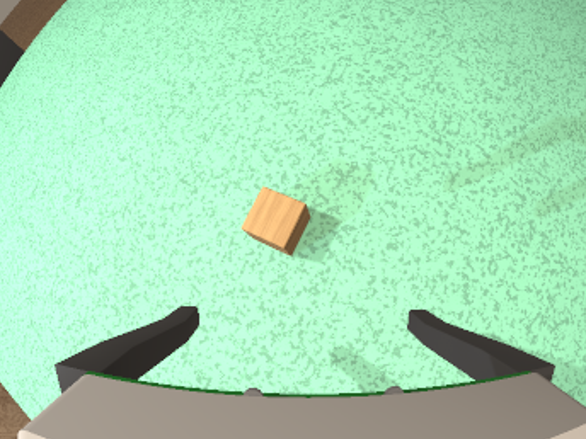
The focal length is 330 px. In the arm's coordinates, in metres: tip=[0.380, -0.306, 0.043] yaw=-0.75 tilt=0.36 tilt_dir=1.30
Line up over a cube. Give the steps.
Cube: pixel (276, 220)
Where the gripper would land: (318, 318)
Offset right in the picture ≈ -0.027 m
Offset up in the picture ≈ 0.067 m
Picture right, in the arm's axes = (cos(yaw), sin(yaw)) = (cos(-0.75), sin(-0.75)) = (0.732, -0.682)
Picture up, in the arm's axes = (-sin(yaw), cos(yaw)) = (0.682, 0.732)
Move = offset right × picture right + offset up × picture up = -0.027 × (0.732, -0.682) + 0.067 × (0.682, 0.732) = (0.026, 0.067) m
New position = tip + move = (0.380, -0.306) + (0.026, 0.067) = (0.406, -0.239) m
Length of the move = √(0.026² + 0.067²) = 0.072 m
Lined up before the move (within 0.02 m)? 0.072 ≥ 0.02, so no
